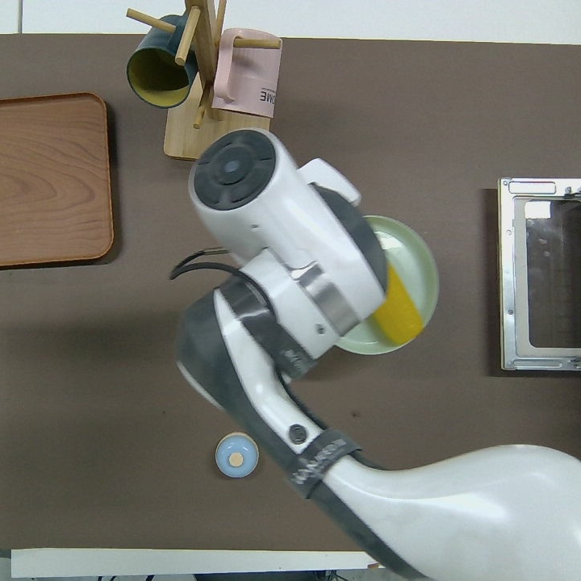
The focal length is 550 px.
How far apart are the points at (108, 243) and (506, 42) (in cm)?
70.7
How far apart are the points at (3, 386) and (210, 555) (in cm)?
40.0
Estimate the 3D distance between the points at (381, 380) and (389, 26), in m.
0.56
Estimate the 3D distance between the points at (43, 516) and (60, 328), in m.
0.28
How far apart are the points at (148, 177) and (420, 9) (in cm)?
51.5
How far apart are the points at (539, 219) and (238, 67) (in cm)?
52.0
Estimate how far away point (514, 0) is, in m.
0.89
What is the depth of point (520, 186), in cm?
83.5
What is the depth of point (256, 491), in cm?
82.5
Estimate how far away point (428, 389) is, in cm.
84.0
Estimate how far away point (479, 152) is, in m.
0.88
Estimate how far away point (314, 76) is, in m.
0.89
